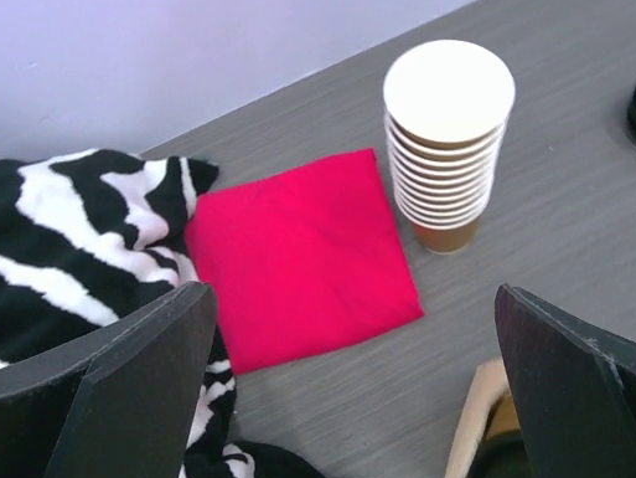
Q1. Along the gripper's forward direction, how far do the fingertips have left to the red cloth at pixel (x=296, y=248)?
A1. Approx. 24.7 cm.

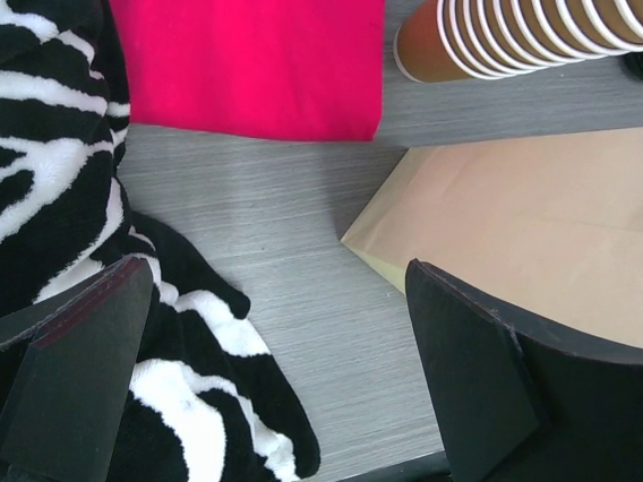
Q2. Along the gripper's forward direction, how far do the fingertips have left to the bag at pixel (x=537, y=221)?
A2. Approx. 5.8 cm.

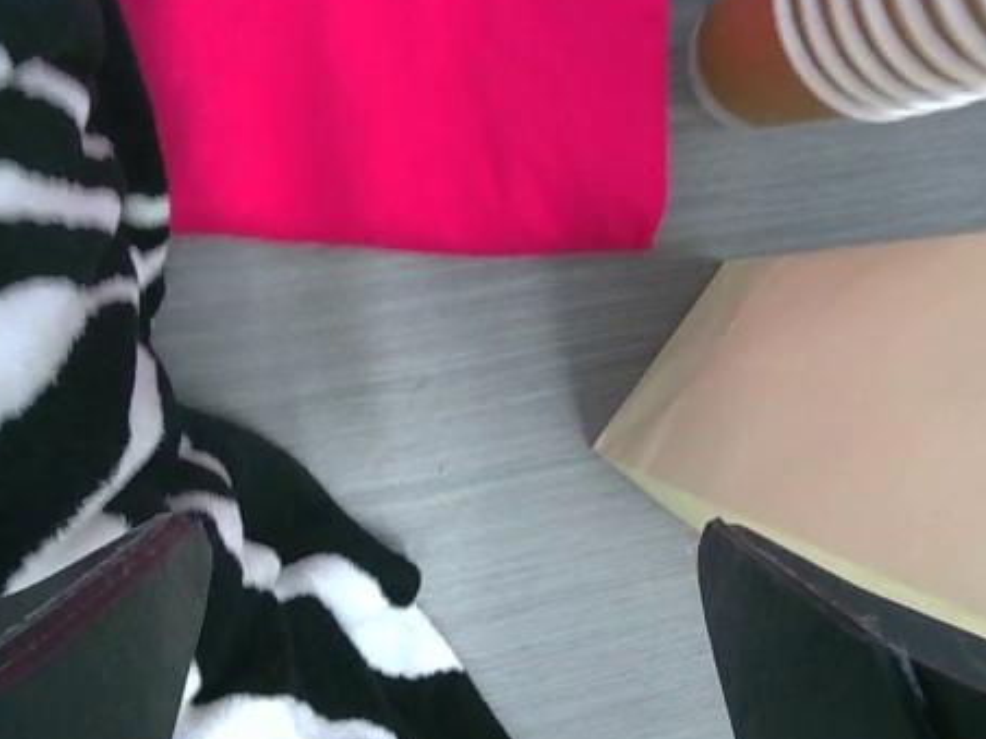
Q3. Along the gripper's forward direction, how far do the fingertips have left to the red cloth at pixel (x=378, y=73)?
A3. Approx. 23.5 cm.

